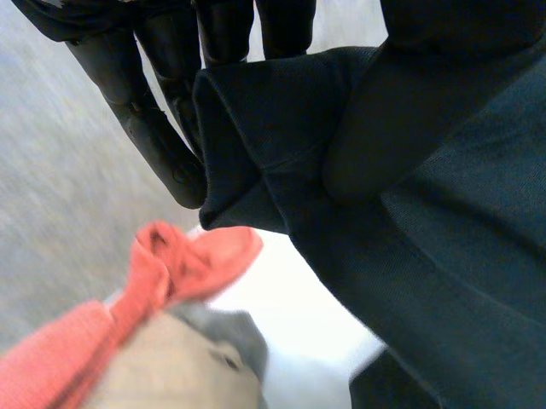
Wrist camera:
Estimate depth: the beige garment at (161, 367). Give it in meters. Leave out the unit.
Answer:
0.330
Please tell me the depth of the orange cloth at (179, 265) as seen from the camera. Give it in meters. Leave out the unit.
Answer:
0.559
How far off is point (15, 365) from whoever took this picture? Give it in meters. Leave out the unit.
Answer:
0.334
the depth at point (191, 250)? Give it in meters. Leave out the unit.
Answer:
0.571
